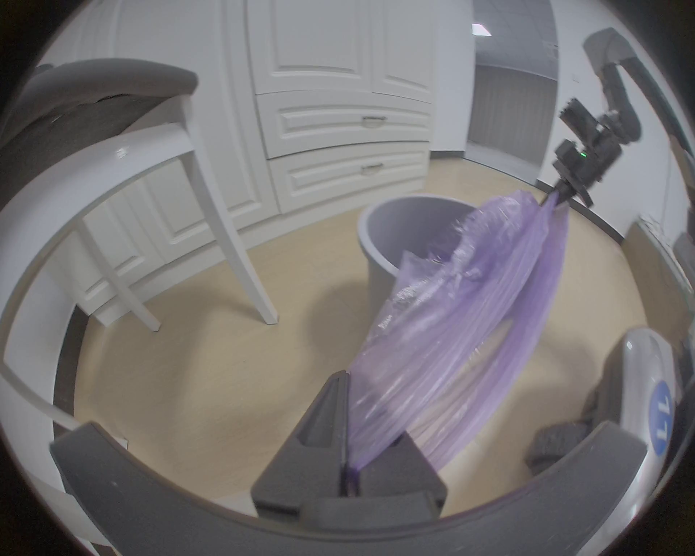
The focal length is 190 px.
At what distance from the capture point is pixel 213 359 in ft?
1.074

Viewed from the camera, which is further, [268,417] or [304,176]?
[304,176]

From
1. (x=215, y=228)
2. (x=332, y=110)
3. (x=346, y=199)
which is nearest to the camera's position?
(x=215, y=228)

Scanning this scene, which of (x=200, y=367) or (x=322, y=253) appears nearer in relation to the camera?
(x=200, y=367)

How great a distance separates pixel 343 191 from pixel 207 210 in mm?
564

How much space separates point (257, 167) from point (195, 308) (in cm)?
43.2

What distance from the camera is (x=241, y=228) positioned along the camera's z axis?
0.537 metres

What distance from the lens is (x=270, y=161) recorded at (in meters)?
0.468

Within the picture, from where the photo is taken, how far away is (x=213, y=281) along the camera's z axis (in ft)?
1.643

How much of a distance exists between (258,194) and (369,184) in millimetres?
442

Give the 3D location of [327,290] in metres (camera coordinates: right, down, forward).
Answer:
(-0.048, 0.029, 0.458)

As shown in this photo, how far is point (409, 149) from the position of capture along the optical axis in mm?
722

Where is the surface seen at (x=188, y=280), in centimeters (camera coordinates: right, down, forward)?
(-52.7, 0.5, 50.8)

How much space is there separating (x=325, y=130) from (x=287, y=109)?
0.451ft

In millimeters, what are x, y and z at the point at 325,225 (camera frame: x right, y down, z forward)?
(-79, -199, 684)

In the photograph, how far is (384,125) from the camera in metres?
0.580

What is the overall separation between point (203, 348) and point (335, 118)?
0.736m

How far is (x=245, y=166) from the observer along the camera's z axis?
0.435 metres

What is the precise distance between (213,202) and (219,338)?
0.310 m

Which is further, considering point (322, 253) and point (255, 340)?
point (322, 253)

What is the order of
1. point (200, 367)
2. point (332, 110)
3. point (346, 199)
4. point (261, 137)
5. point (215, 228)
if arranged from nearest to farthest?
point (215, 228), point (200, 367), point (261, 137), point (332, 110), point (346, 199)

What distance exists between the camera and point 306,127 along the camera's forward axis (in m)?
0.457

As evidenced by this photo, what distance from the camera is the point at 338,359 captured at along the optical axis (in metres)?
0.333
